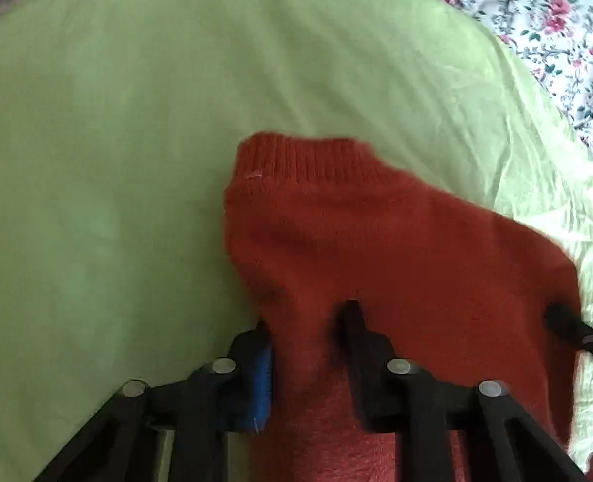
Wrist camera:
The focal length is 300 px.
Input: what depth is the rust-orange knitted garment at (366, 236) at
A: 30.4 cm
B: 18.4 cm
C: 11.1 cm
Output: C
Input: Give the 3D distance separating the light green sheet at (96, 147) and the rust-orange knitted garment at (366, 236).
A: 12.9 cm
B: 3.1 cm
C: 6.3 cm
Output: A
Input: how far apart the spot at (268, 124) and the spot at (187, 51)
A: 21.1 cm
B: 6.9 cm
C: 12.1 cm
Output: B
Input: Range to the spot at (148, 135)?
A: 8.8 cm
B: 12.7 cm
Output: B
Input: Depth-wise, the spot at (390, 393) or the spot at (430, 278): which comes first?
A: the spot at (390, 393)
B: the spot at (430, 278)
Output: A
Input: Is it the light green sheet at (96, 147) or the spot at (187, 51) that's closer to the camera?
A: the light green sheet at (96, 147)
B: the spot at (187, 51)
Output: A
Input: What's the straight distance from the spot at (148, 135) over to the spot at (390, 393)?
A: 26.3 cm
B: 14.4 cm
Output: B
